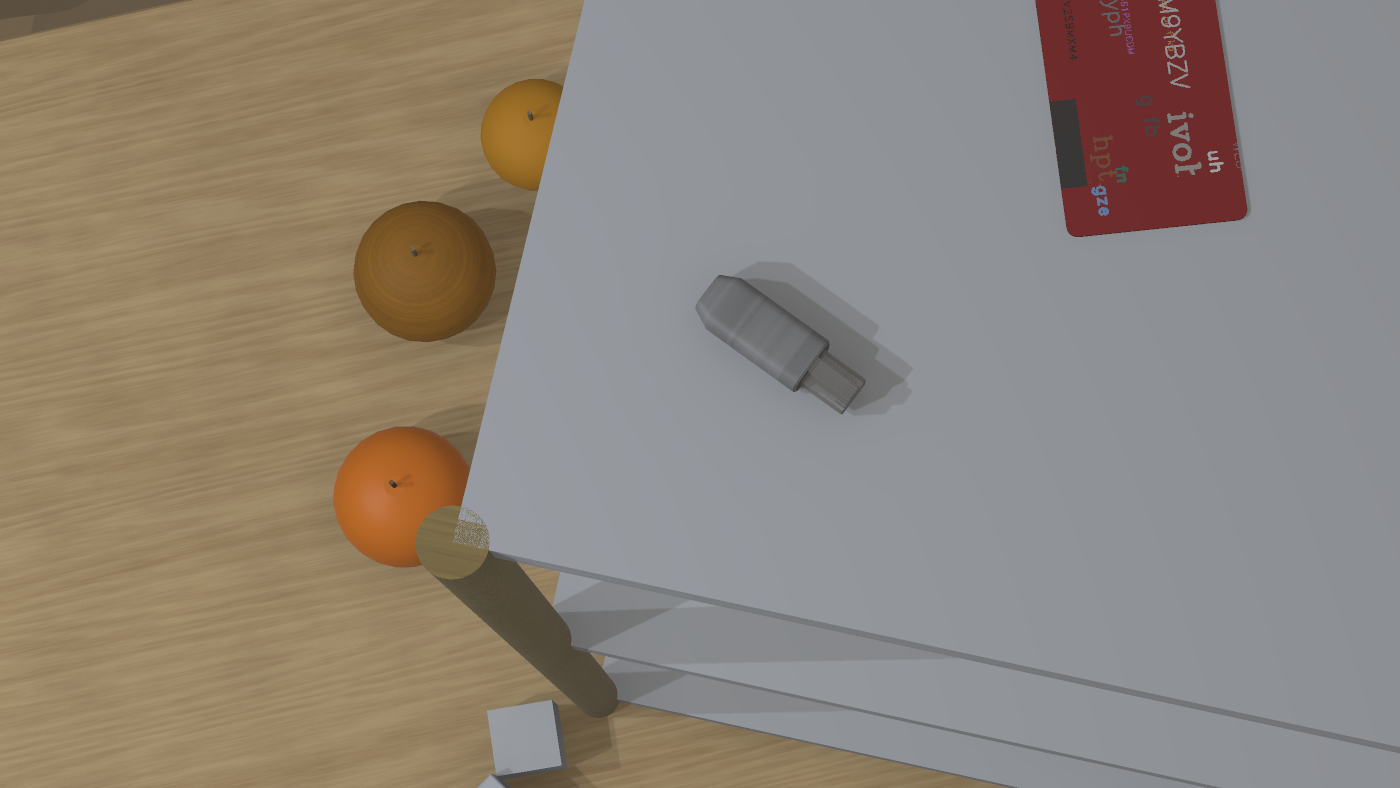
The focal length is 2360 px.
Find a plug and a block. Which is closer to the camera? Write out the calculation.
Plug: at (776, 341), depth: about 68.8 cm
Block: at (527, 739), depth: about 120.4 cm
Comparison: 68.8 < 120.4
Answer: plug
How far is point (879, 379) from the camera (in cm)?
69.7
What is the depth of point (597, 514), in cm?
69.2
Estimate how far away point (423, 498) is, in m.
1.20
